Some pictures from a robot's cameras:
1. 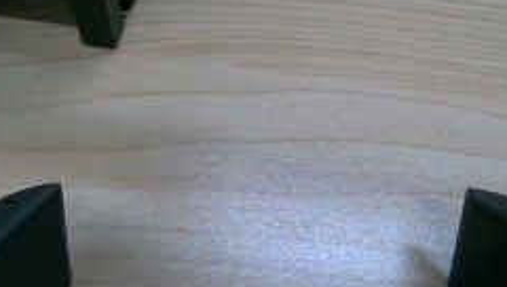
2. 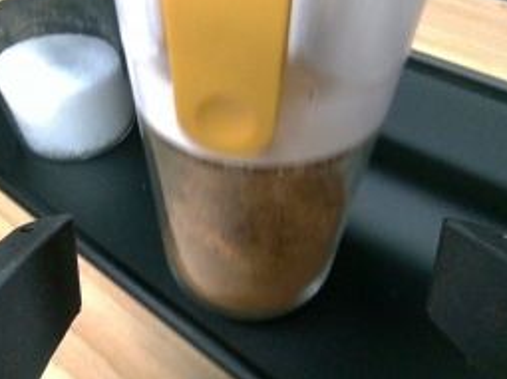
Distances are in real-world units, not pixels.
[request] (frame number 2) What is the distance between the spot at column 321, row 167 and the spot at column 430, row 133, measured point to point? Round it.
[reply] 5 inches
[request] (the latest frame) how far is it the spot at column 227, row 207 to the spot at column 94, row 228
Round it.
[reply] 4 inches
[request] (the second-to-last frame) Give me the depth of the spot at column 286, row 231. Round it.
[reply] 3 inches
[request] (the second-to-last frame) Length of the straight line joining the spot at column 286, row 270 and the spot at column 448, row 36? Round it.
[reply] 2 inches
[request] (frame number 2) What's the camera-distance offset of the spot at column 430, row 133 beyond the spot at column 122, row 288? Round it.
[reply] 2 inches
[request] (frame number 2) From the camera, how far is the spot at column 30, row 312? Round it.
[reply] 3 inches
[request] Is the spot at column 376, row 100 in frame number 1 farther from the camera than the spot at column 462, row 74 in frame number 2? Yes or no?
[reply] no
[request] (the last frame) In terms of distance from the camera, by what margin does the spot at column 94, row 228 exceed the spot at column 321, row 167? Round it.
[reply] 3 inches
